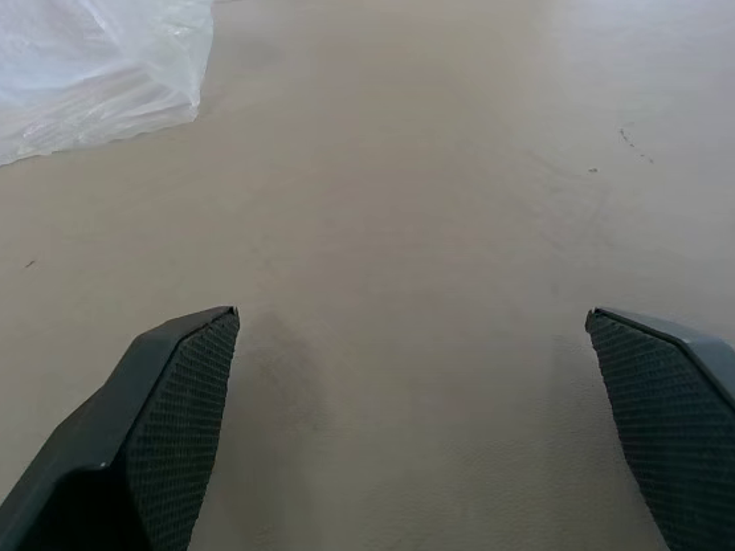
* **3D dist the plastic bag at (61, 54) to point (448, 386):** 15.8 cm.
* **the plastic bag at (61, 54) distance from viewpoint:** 16.4 cm.
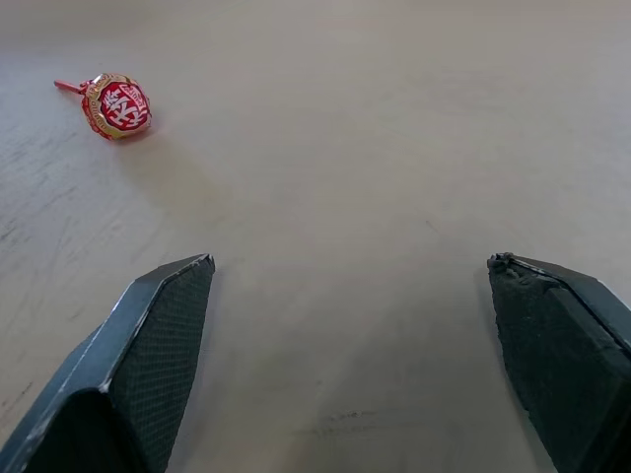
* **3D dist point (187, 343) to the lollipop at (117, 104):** 12.2 cm.
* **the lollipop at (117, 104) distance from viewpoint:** 15.9 cm.
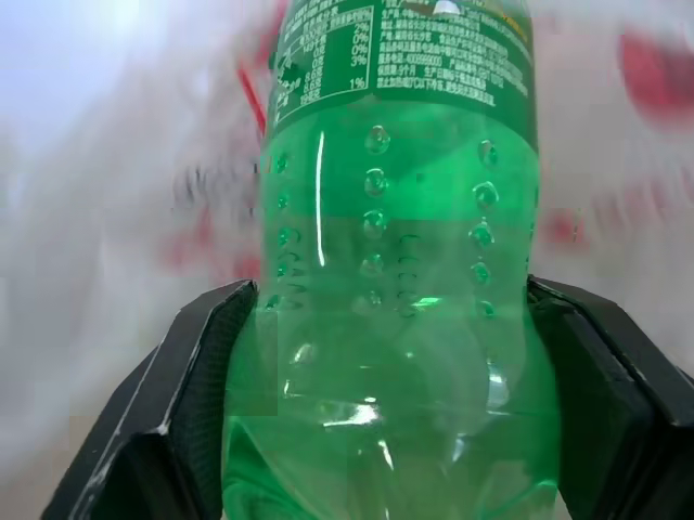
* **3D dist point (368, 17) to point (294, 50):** 1.7 cm.
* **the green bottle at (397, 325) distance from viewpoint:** 7.1 cm.
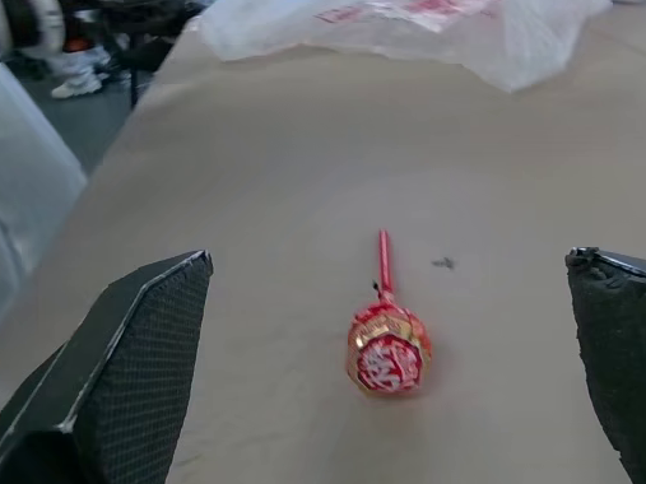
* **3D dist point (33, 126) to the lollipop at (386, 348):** 92.1 cm.
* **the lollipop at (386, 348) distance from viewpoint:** 14.7 cm.
